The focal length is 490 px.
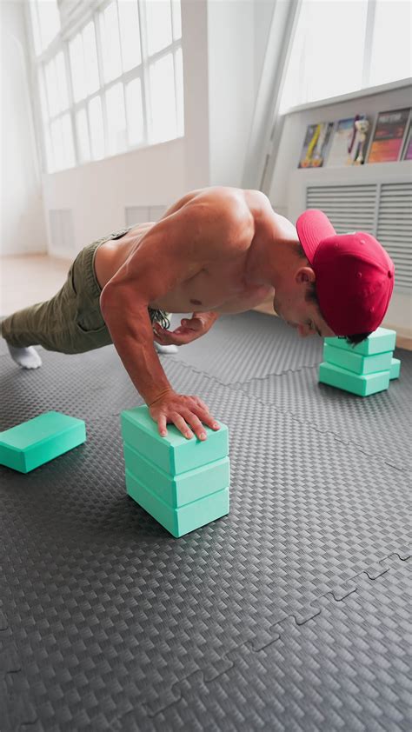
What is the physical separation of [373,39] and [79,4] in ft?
13.4

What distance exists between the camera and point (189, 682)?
0.81 metres

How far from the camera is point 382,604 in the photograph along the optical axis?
0.97m

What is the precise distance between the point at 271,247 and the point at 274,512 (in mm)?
664

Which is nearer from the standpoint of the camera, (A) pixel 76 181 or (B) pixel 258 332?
(B) pixel 258 332

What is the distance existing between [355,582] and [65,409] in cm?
125

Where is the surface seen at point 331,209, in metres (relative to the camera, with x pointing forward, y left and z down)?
(3.02, -0.77, -0.95)

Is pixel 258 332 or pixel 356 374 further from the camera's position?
pixel 258 332

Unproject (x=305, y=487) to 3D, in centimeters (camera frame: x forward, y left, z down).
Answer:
(137, -28, 34)

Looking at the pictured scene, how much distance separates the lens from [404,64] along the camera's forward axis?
8.64 ft

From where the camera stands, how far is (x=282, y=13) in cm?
319

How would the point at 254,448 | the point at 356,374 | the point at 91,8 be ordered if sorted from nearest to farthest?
the point at 254,448
the point at 356,374
the point at 91,8

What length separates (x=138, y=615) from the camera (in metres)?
0.96

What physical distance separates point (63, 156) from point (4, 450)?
6.44 metres

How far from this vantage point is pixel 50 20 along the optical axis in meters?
6.36

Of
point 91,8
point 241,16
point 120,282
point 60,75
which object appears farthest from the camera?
point 60,75

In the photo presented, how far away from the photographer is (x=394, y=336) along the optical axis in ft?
6.40

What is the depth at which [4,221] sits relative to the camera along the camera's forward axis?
7.44 meters

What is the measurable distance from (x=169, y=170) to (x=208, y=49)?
1032mm

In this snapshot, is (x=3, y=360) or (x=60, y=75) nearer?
(x=3, y=360)

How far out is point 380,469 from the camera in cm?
145

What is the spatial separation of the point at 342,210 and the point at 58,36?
5165mm

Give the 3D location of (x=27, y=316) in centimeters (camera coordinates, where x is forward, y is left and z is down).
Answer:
(194, 70, -19)
